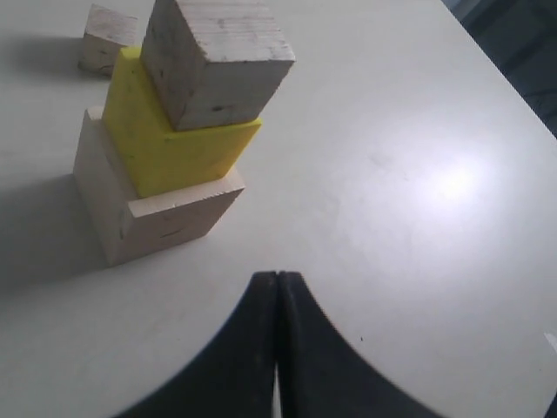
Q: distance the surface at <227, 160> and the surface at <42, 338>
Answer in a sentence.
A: The 3D distance between the surface at <227, 160> and the surface at <42, 338> comes to 15.7 cm.
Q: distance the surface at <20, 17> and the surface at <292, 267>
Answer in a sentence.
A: The 3D distance between the surface at <20, 17> and the surface at <292, 267> comes to 32.2 cm.
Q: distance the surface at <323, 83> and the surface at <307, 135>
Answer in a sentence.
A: The 3D distance between the surface at <323, 83> and the surface at <307, 135> comes to 9.9 cm.
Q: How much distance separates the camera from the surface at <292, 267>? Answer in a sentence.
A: Relative to the camera, the surface at <292, 267> sits at a depth of 37.8 cm.
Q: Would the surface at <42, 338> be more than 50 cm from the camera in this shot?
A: No.
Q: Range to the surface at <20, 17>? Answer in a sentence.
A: In this image, the depth of the surface at <20, 17> is roughly 37.5 cm.
